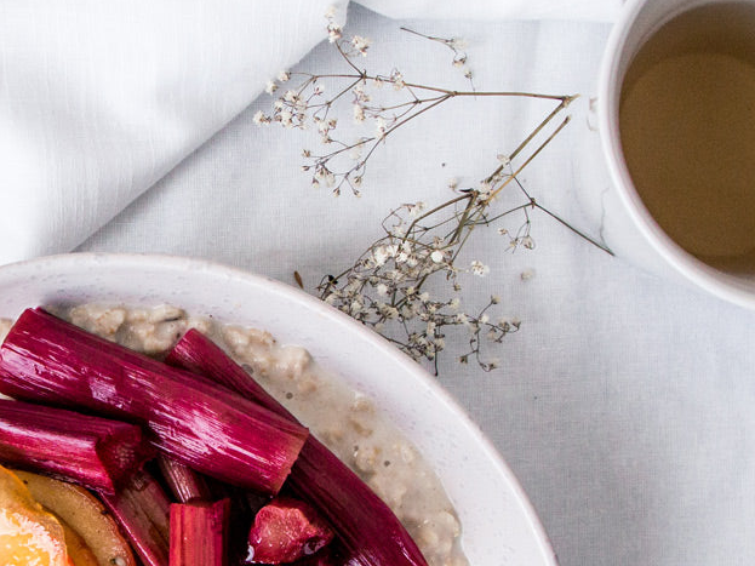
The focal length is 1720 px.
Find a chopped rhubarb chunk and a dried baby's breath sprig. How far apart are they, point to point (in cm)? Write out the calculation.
Chopped rhubarb chunk: at (147, 401), depth ≈ 43.5 cm
Dried baby's breath sprig: at (416, 232), depth ≈ 47.1 cm
Offset in the image plane ≈ 8.8 cm
Depth offset = 47.1 - 43.5 = 3.6 cm
Straight-line distance = √(offset in the image plane² + depth offset²) = √(8.8² + 3.6²) = 9.5 cm
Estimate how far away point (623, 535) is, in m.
0.475
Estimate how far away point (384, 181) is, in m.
0.471
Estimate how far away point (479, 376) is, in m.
0.470
